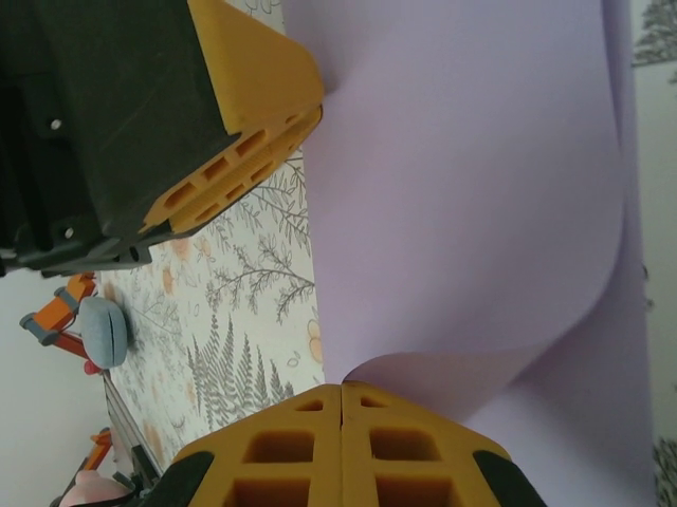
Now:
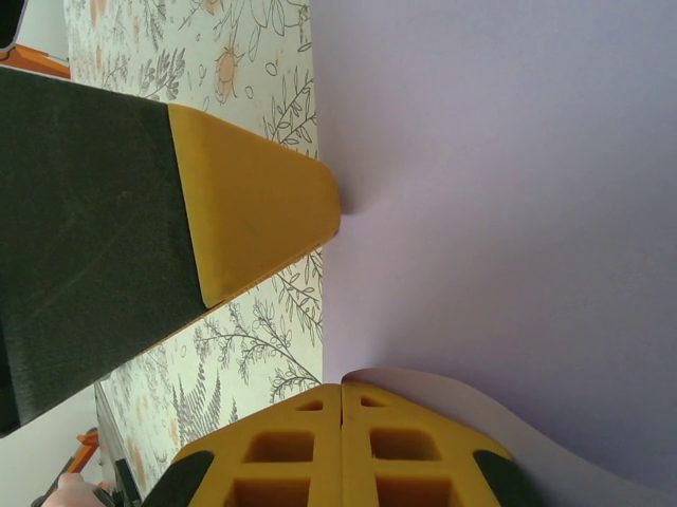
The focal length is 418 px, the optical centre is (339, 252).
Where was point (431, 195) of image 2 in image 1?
[385, 108]
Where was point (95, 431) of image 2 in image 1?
[108, 430]
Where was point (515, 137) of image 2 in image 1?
[434, 53]
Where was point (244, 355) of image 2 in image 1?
[253, 289]
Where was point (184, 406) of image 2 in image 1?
[199, 361]
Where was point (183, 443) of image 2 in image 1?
[200, 398]
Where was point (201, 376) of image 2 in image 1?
[214, 326]
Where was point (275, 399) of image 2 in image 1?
[281, 319]
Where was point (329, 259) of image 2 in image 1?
[317, 180]
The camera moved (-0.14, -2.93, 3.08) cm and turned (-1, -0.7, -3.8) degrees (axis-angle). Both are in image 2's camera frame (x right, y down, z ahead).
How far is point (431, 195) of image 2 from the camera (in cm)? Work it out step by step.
In image 1: (385, 108)
Lens distortion: small
Corrected for the turn = (385, 108) rotated by (1, 0.7, 3.8) degrees = (400, 103)
Shift in y = 103 - 195 = -92 px
Pixels from centre = 103 - 252 = -149 px
Depth = (focal length * move down - pixels from centre * move ahead) / shift = (418 * (-2.93) - (-149) * 3.08) / (-92) = (-1224.74 - (-458.92)) / (-92) = -765.82 / (-92) = 8.3 cm
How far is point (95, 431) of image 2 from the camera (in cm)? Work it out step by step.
In image 1: (108, 430)
Lens distortion: small
Corrected for the turn = (108, 430) rotated by (1, 0.7, 3.8) degrees = (105, 405)
Shift in y = 405 - 431 = -26 px
Pixels from centre = 405 - 252 = 153 px
Depth = (focal length * move down - pixels from centre * move ahead) / shift = (418 * (-2.93) - 153 * 3.08) / (-26) = (-1224.74 - 471.24) / (-26) = -1695.98 / (-26) = 65.2 cm
